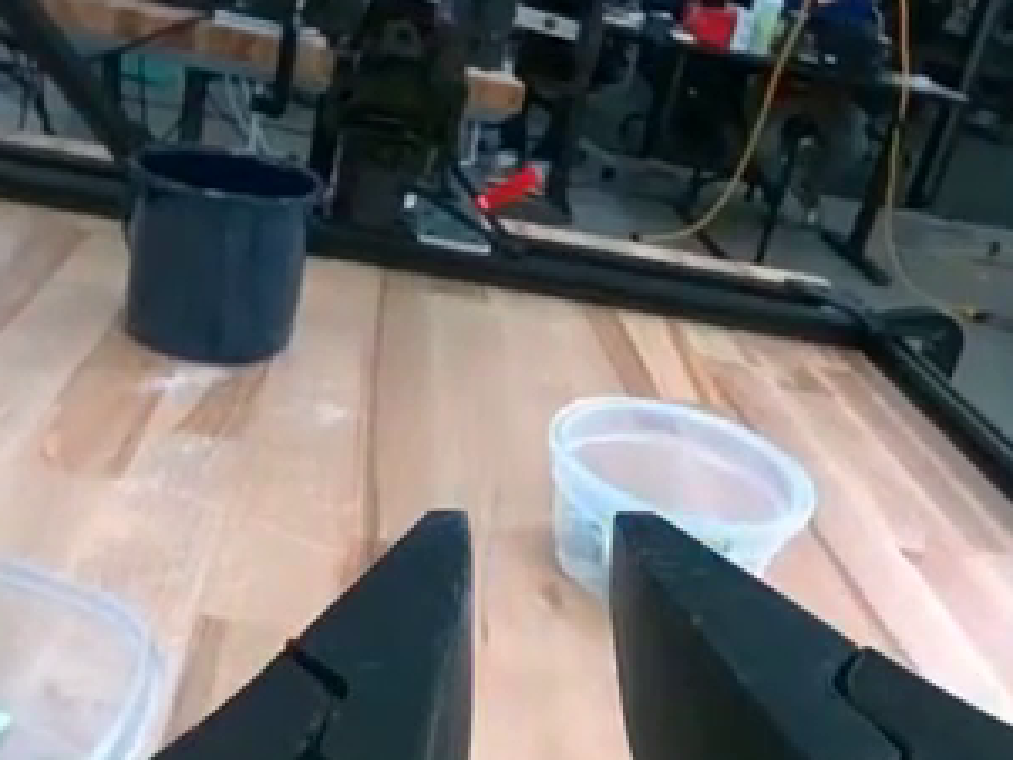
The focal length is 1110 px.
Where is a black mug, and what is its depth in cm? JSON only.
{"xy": [217, 223], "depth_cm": 51.9}
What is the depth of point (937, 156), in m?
4.241
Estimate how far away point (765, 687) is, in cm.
6.9
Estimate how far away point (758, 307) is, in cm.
77.5
